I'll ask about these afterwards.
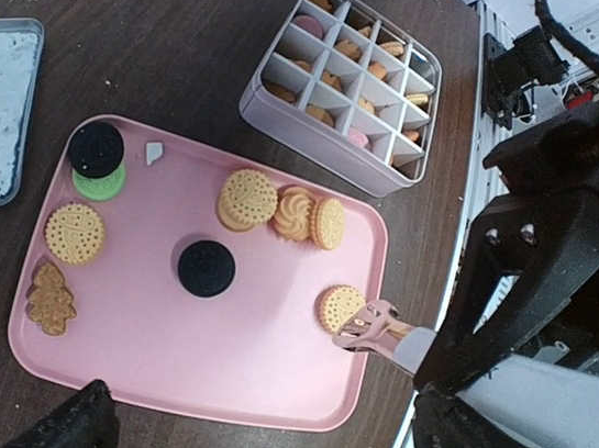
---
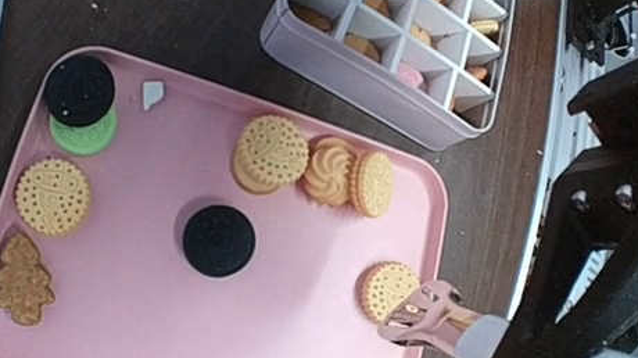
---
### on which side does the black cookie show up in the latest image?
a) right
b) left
b

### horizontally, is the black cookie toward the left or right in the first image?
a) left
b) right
a

